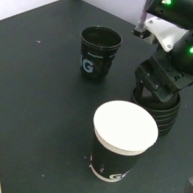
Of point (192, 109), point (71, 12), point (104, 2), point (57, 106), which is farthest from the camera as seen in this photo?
point (104, 2)

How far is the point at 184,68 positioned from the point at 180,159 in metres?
0.178

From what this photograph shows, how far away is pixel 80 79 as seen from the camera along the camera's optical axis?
0.573 m

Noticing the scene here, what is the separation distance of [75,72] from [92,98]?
9.4cm

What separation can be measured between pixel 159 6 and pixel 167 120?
0.754ft

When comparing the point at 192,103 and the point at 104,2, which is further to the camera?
the point at 104,2

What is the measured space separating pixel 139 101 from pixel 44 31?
384 millimetres

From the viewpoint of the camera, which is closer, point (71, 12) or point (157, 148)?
point (157, 148)

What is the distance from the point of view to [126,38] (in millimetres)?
747

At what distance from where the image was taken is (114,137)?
327 mm

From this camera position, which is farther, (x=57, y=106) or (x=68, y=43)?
(x=68, y=43)

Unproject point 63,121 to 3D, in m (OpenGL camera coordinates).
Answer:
(-0.064, -0.048, -0.472)

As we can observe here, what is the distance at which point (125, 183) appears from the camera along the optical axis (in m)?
0.402

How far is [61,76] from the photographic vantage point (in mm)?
569

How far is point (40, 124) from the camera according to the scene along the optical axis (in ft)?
1.497

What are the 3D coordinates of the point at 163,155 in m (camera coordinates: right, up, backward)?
(0.119, -0.107, -0.458)

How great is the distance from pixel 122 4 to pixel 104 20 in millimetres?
120

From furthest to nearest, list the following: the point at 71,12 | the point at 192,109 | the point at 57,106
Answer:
the point at 71,12, the point at 192,109, the point at 57,106

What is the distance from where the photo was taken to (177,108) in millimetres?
466

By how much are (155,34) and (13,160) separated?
11.74 inches

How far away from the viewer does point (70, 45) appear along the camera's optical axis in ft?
2.187

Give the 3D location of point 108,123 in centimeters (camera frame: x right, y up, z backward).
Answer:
(1.5, -3.7, -34.1)

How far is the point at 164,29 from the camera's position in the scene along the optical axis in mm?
393
